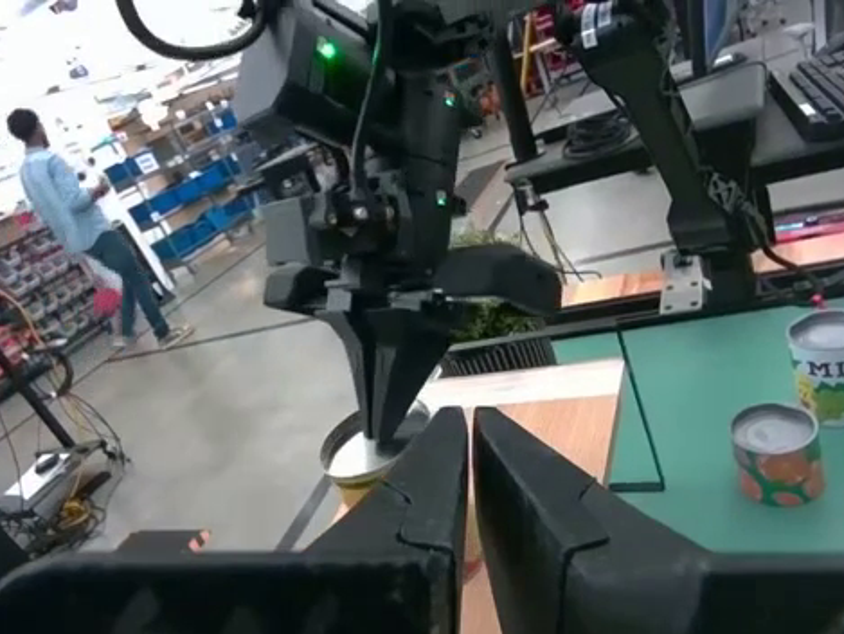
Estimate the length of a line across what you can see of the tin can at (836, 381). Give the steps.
Real size ≈ 10.1 cm
Edge pixels: (829, 311), (841, 426)
Size in the image = sqrt((841 - 829)^2 + (426 - 311)^2) = 116 px
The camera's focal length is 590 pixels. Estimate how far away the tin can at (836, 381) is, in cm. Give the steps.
Depth = focal length * real size / size in the image = 590 * 10.1 / 116 = 51.4 cm
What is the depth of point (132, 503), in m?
2.721
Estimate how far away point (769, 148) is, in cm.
98.6
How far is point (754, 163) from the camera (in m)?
0.974
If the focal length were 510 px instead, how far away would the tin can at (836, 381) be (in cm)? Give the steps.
Depth = focal length * real size / size in the image = 510 * 10.1 / 116 = 44.4 cm
